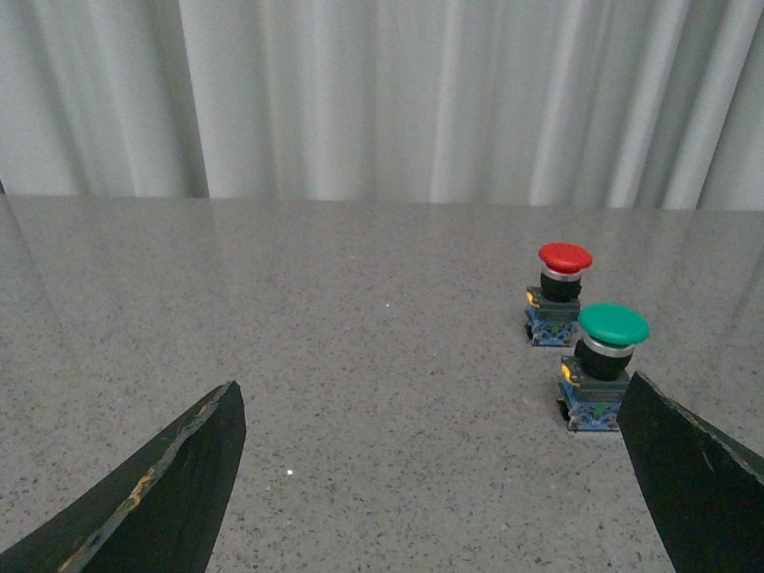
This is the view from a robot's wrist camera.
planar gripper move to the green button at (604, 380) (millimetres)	right 121, down 116
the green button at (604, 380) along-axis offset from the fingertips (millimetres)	137
